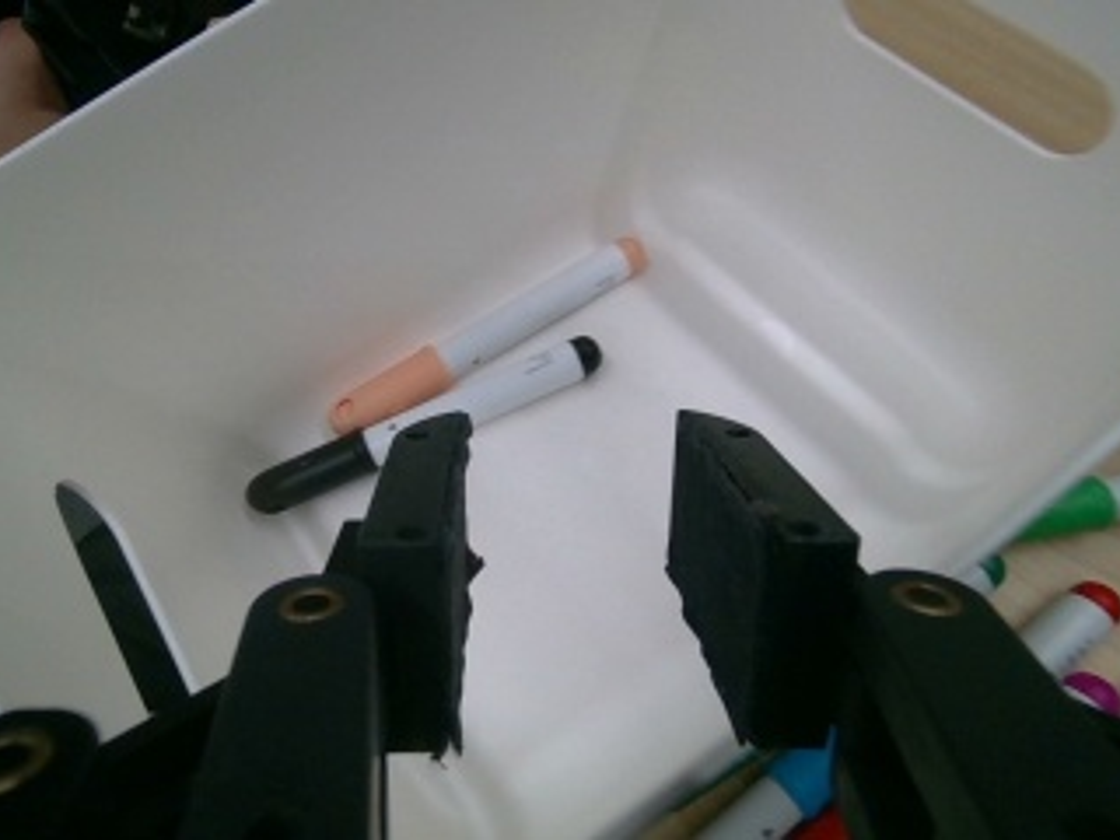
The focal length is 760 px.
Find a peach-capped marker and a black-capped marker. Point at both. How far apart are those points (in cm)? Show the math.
Peach-capped marker: pixel (421, 376), depth: about 27.2 cm
Black-capped marker: pixel (516, 386), depth: about 27.1 cm
Gap across the image: about 3.4 cm
Depth gap = 27.2 - 27.1 = 0.1 cm
Straight-line distance = sqrt(gap across the image^2 + depth gap^2) = sqrt(3.4^2 + 0.1^2) = 3.4 cm
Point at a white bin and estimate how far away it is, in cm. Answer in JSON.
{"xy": [936, 295], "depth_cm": 24.3}
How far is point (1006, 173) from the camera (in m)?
0.20
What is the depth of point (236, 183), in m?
0.20
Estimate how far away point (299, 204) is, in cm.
21.3
